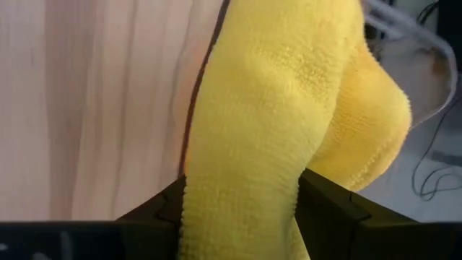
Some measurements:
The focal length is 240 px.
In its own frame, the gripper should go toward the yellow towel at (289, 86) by 1.1 centimeters to the right and 4.2 centimeters up.
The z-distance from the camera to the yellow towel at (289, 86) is 8.2 centimeters.
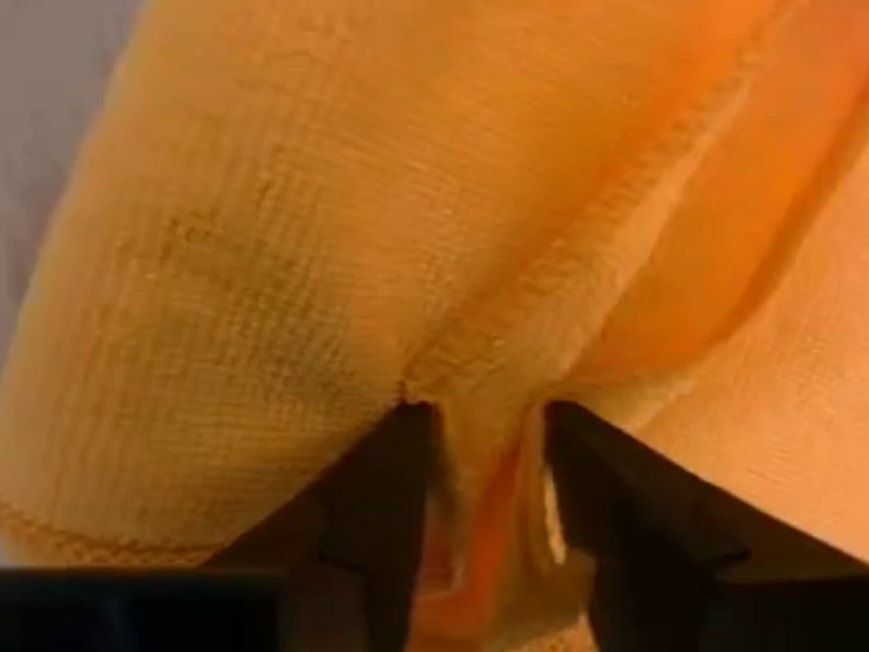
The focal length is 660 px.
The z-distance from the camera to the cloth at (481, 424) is 11.2 centimeters.
